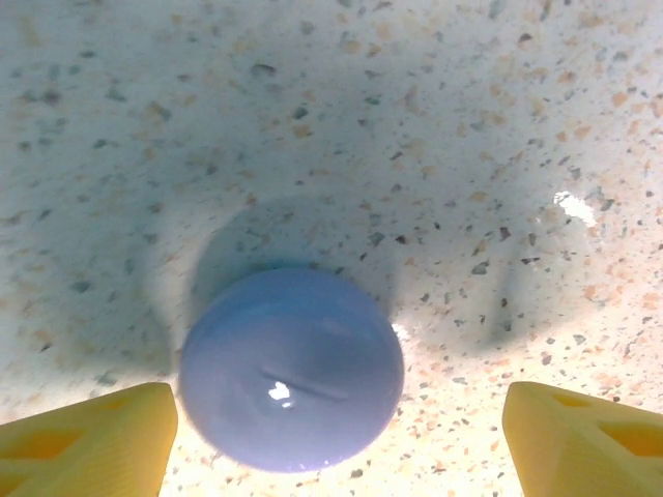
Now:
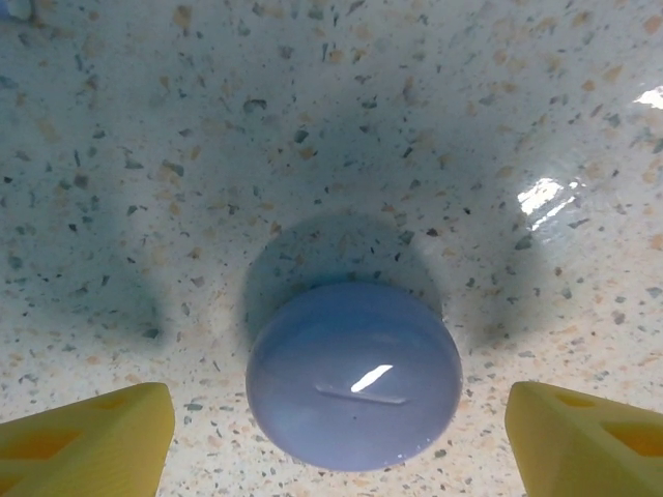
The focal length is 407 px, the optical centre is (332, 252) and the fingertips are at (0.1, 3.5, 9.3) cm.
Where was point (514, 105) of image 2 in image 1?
[498, 136]
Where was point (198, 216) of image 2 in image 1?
[172, 168]
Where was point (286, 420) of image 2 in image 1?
[216, 404]
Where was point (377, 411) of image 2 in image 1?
[315, 404]
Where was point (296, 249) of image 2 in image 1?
[266, 226]
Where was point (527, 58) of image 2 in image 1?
[518, 97]
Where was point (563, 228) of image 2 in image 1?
[516, 262]
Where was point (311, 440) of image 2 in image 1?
[238, 428]
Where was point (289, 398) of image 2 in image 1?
[227, 375]
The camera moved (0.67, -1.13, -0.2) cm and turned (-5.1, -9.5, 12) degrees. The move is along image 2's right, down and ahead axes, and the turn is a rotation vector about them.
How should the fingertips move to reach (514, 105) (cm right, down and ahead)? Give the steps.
Same point in image 1: (498, 136)
Lens distortion: small
Corrected for the turn = (498, 136) rotated by (5.1, 9.5, -12) degrees = (554, 40)
Parallax in y = 40 − 105 = -65 px
Pixels from centre = 40 − 252 = -212 px
Depth = (focal length × move down − pixels from centre × move ahead) / parallax = (407 × (-1.13) − (-212) × (-0.2)) / (-65) = (-459.91 − 42.4) / (-65) = -502.31 / (-65) = 7.7 cm
Right of the camera = (x − centre x) × depth / focal length = (514 − 332) × 7.7 / 407 = 3.4 cm
Down from the camera = (y − centre y) × depth / focal length = (105 − 252) × 7.7 / 407 = -2.8 cm
Offset = (right, down, depth) − fingertips = (3.4, -2.8, 7.7) − (0.1, 3.5, 9.3) = (3.3, -6.3, -1.6) cm
Between the fingers? no
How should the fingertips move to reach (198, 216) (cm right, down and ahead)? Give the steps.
Same point in image 1: (172, 168)
Lens distortion: small
Corrected for the turn = (172, 168) rotated by (5.1, 9.5, -12) degrees = (226, 162)
Parallax in y = 162 − 216 = -54 px
Pixels from centre = 162 − 252 = -90 px
Depth = (focal length × move down − pixels from centre × move ahead) / parallax = (407 × (-1.13) − (-90) × (-0.2)) / (-54) = (-459.91 − 18) / (-54) = -477.91 / (-54) = 8.9 cm
Right of the camera = (x − centre x) × depth / focal length = (198 − 332) × 8.9 / 407 = -2.9 cm
Down from the camera = (y − centre y) × depth / focal length = (216 − 252) × 8.9 / 407 = -0.8 cm
Offset = (right, down, depth) − fingertips = (-2.9, -0.8, 8.9) − (0.1, 3.5, 9.3) = (-3.0, -4.3, -0.4) cm
Between the fingers? no
